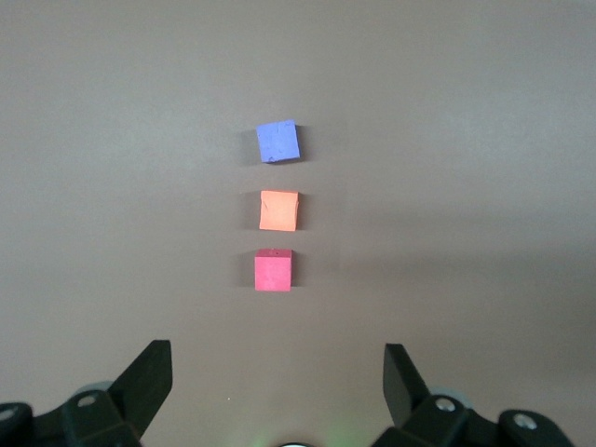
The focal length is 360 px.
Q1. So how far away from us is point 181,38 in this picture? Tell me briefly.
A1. 60.4 cm, roughly.

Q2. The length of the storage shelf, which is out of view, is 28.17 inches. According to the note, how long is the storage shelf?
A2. 28.17 inches

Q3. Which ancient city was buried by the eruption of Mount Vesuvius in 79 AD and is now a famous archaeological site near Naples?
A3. The city was Pompeii.

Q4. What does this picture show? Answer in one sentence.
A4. Three small blocks, blue, orange and pink, sit in a column on a plain grey surface, with two black gripper fingers at the bottom edge.

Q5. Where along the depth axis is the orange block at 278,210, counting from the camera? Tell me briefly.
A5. Maybe 59.7 cm.

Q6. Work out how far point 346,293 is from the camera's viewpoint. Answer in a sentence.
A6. It's roughly 67.2 cm from the lens.

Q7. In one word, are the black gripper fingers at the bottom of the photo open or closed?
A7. Open

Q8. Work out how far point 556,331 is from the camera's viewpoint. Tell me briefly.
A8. 68.1 cm, roughly.

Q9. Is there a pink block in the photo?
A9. Yes, there is a pink block in the photo.

